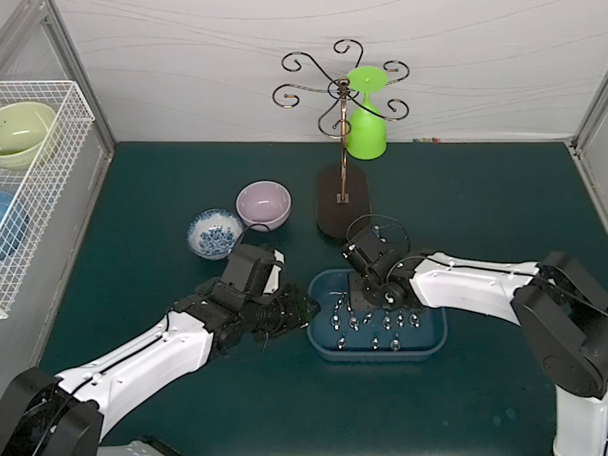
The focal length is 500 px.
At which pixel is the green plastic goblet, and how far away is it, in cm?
(366, 128), 94.7 cm
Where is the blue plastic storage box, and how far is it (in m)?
(340, 329), 0.912 m
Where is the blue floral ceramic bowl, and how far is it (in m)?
(216, 233), 1.053 m
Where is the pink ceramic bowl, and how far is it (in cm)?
(262, 205), 107.0 cm
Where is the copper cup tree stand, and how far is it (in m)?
(345, 188), 1.078 m
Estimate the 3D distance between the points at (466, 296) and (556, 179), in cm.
67.4
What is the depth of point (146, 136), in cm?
124.3
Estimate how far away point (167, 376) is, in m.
0.553
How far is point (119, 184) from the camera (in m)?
1.160
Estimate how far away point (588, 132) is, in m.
1.221
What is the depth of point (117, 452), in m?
0.576
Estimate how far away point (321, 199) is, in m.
1.107
